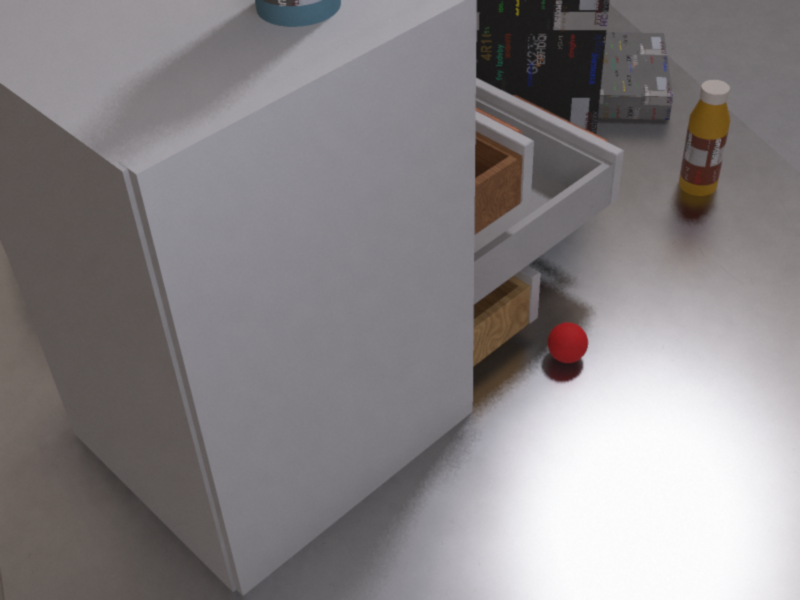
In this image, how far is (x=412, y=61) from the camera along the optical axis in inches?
28.81

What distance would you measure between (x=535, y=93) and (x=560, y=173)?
20.0 cm

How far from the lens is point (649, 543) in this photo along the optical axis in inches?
36.49

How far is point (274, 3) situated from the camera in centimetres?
71.5

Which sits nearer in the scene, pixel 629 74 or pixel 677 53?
pixel 629 74

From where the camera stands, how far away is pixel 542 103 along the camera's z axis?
1291 millimetres

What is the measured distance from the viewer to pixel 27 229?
2.650ft

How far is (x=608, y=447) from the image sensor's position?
1003 mm

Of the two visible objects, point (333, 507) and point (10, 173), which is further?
point (333, 507)

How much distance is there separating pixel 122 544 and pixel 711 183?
757 millimetres

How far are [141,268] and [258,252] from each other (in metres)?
0.080

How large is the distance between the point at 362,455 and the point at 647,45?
2.575 feet

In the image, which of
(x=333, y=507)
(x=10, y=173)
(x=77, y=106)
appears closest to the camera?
(x=77, y=106)

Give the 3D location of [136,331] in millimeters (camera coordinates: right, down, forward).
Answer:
(-179, 21, 742)

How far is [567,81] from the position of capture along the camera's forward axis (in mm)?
1268

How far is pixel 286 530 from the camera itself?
0.904 m

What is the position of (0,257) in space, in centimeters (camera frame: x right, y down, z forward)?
(-45.1, -4.8, 123.5)

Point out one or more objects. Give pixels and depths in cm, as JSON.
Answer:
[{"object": "bottle", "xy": [706, 140], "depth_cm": 121.5}]
